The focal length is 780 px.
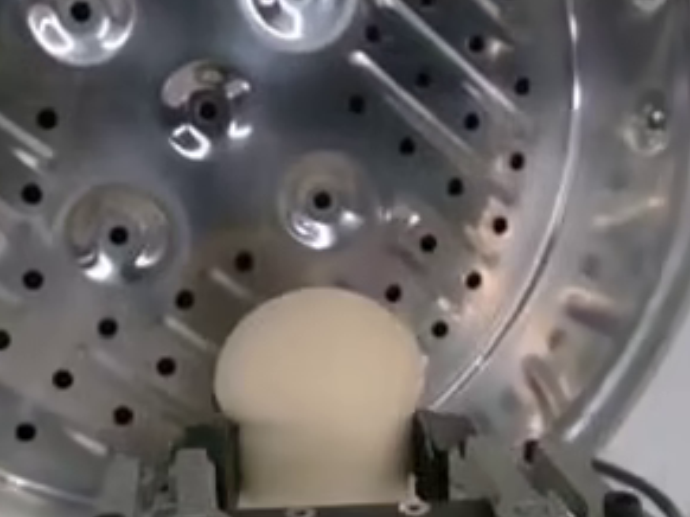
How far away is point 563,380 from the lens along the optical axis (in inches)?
10.00

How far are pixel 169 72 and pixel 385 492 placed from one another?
0.15m

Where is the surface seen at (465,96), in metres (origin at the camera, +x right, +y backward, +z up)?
(0.042, -0.279, 0.057)

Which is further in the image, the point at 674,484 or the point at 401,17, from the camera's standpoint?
the point at 674,484

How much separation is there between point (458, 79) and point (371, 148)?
4.0 cm

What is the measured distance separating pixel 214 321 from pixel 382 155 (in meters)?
0.08

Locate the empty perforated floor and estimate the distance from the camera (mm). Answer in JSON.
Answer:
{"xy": [167, 91], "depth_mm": 251}

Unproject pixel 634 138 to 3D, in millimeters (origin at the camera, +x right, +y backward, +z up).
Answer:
(95, -264, 39)

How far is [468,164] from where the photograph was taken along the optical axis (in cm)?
28.2

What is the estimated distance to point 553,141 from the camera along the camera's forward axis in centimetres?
28.4

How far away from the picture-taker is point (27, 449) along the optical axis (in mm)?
261

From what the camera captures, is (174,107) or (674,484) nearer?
(174,107)

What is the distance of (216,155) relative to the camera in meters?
0.26

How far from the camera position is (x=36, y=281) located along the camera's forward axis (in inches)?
10.00

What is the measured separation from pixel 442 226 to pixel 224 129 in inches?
3.31

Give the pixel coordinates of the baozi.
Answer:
(318, 387)

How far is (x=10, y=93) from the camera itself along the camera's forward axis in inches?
9.34

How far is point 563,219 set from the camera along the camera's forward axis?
11.14 inches
